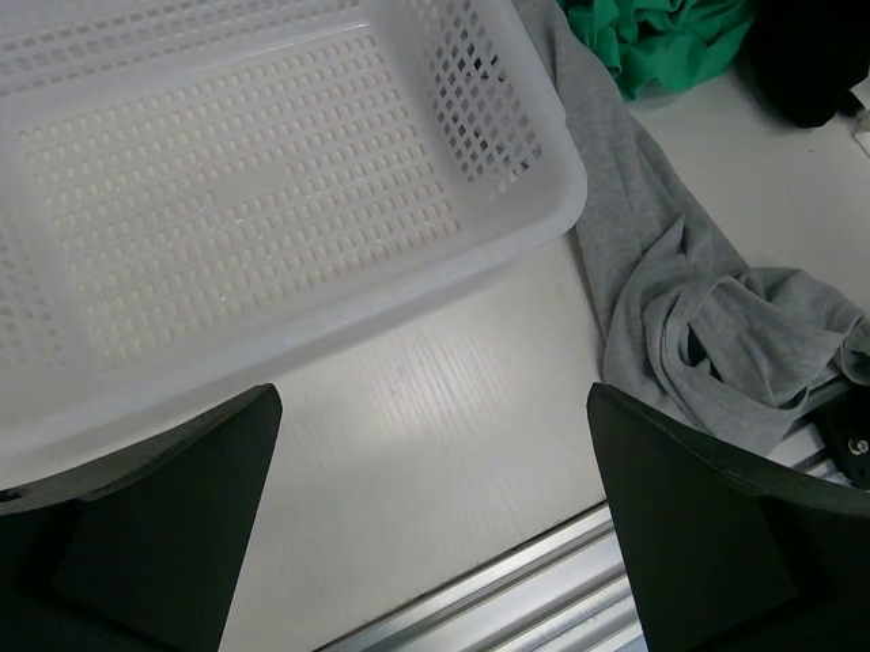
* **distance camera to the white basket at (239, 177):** 36.7 cm
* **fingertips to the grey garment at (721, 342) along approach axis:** 15.4 cm
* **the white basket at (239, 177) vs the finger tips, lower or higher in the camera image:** Higher
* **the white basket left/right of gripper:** Left
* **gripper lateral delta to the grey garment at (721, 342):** Right 20.4 cm
